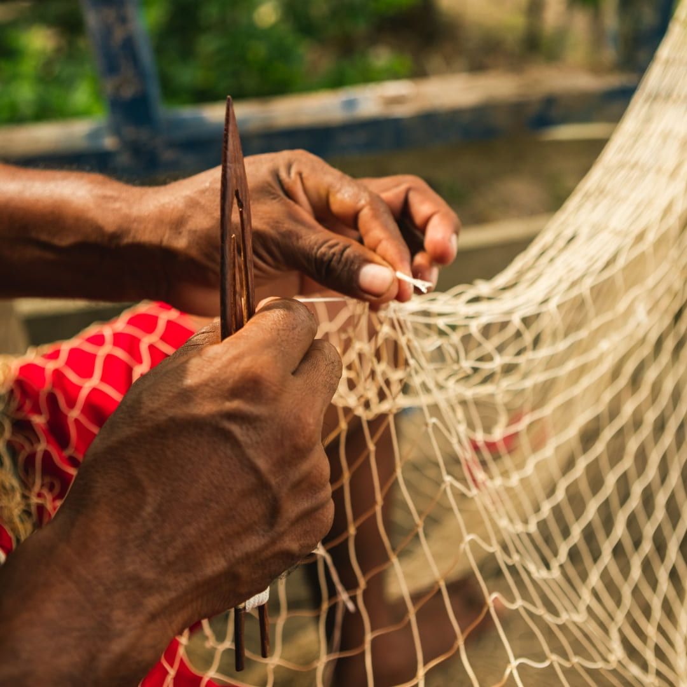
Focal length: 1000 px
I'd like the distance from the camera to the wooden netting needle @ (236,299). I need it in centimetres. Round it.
About 39 cm from the camera.
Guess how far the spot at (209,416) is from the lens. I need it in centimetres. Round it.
36 cm.
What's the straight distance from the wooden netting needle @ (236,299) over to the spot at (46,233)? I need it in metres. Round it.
~0.22 m
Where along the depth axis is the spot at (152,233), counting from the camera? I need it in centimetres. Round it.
54 cm or so.
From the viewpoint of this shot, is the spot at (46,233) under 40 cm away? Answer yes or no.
no
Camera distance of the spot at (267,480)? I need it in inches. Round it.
Estimated at 14 in.
